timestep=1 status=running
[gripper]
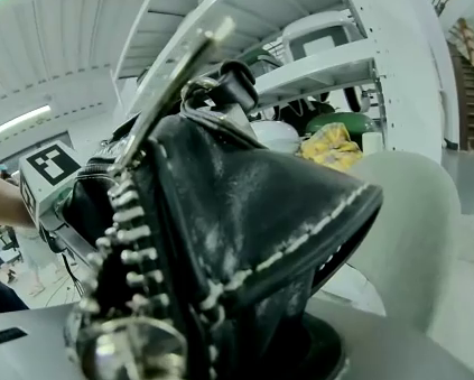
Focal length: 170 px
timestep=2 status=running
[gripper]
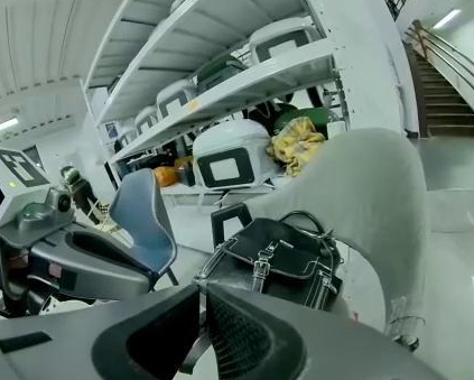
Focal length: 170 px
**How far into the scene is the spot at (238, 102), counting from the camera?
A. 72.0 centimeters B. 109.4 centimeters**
B. 109.4 centimeters

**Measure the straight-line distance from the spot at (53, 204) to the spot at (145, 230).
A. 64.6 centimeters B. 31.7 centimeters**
A. 64.6 centimeters

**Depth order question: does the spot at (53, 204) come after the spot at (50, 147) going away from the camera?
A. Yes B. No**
B. No

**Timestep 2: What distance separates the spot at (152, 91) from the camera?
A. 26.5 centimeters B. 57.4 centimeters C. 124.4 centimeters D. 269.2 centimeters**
C. 124.4 centimeters

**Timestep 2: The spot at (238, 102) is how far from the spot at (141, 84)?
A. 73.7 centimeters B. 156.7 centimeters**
A. 73.7 centimeters

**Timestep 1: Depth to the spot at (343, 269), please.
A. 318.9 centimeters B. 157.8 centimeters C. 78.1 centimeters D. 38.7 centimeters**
D. 38.7 centimeters

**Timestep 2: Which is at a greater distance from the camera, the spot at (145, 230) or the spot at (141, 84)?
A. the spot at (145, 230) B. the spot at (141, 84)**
B. the spot at (141, 84)

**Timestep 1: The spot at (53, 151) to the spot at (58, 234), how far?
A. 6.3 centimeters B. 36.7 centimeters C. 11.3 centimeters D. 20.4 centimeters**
C. 11.3 centimeters

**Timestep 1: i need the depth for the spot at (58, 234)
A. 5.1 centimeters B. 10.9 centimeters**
B. 10.9 centimeters

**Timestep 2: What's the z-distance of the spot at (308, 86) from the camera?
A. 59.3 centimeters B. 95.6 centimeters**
B. 95.6 centimeters

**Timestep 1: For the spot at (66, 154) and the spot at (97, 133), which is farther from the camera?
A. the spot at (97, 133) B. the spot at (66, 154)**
A. the spot at (97, 133)

